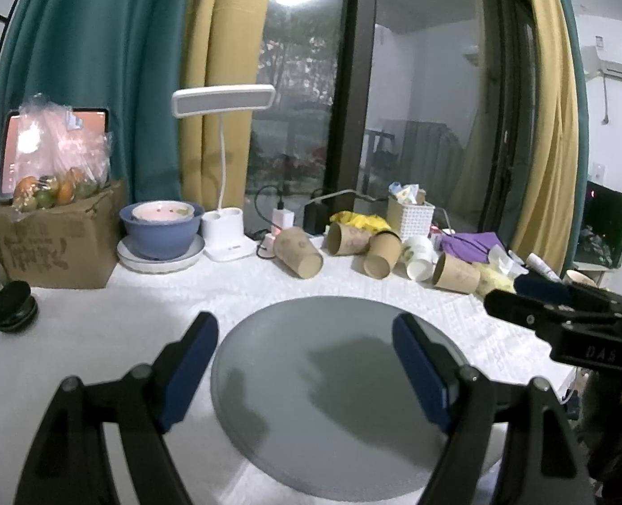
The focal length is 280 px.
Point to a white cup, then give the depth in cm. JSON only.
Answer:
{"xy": [418, 257], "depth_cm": 50.4}

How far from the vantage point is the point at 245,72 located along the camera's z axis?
1.411 ft

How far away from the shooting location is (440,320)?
402 mm

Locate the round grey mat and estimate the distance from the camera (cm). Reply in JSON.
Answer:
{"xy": [336, 386], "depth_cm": 26.8}

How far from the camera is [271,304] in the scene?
1.323 feet

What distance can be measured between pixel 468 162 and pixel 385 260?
2.886 ft

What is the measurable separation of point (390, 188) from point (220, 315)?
0.54 m

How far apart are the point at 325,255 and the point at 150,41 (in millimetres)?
590

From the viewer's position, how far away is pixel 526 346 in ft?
1.06

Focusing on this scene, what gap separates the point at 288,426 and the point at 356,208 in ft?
2.15

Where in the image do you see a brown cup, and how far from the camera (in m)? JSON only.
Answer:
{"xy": [298, 251], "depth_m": 0.477}

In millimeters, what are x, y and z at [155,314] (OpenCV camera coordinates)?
(-211, 86, 325)

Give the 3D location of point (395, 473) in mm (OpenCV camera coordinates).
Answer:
(74, 190, 170)

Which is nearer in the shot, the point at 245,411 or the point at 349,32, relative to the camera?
the point at 245,411

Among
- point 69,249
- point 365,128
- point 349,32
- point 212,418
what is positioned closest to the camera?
point 212,418

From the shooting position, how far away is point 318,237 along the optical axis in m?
0.62

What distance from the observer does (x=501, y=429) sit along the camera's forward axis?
20.3 cm

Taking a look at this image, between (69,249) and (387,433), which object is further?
(69,249)

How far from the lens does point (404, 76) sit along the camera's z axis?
710 mm

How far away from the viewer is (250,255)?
0.55 m
